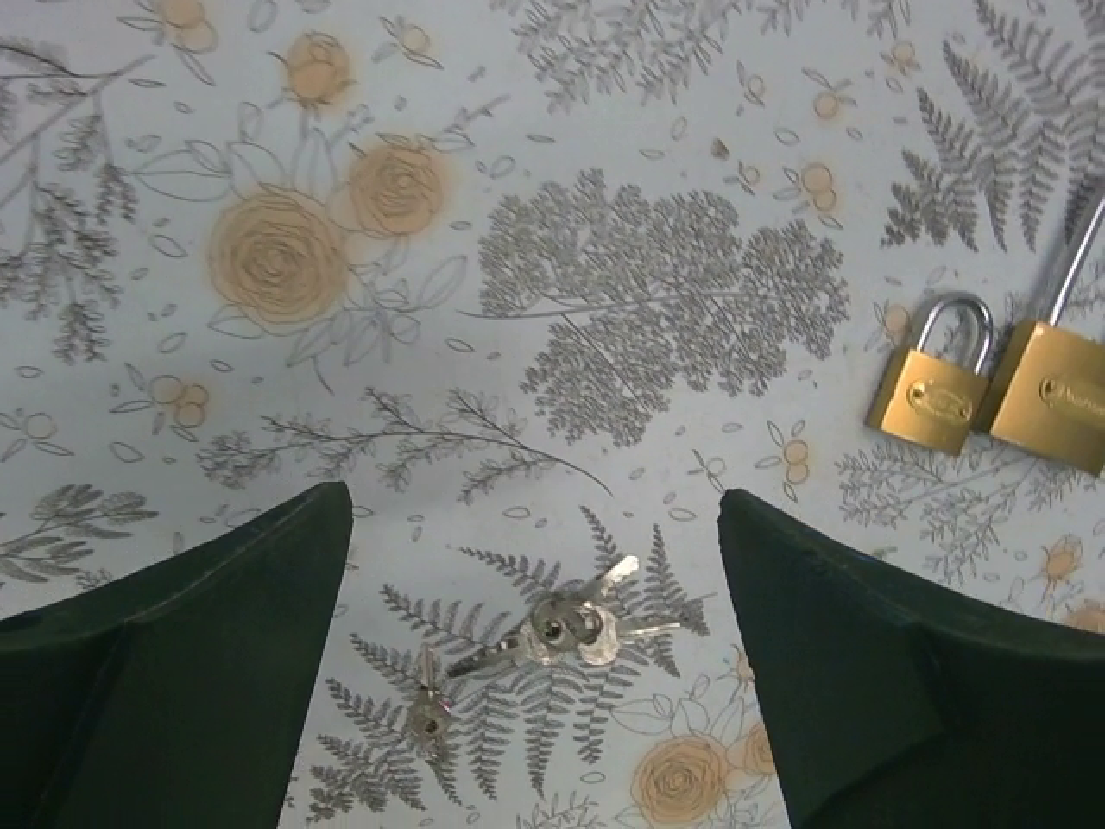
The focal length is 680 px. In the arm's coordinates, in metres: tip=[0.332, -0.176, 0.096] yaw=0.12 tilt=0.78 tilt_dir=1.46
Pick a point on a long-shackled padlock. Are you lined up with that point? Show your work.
Long-shackled padlock: pixel (1045, 398)
Going straight down, the gripper lands at: (484, 448)
Offset right in the image ≈ 0.204 m
Offset up in the image ≈ 0.015 m
Image right, in the arm's axes = (cos(yaw), sin(yaw)) = (cos(0.12), sin(0.12)) = (0.993, 0.120)
Image up, in the arm's axes = (-sin(yaw), cos(yaw)) = (-0.120, 0.993)
Move = offset right × image right + offset up × image up = 0.204 × (0.993, 0.120) + 0.015 × (-0.120, 0.993) = (0.201, 0.039) m
Goal = tip + move = (0.332, -0.176) + (0.201, 0.039) = (0.533, -0.137) m
Distance to move = √(0.201² + 0.039²) = 0.205 m
Lined up (within 0.02 m)? 0.205 ≥ 0.02, so no
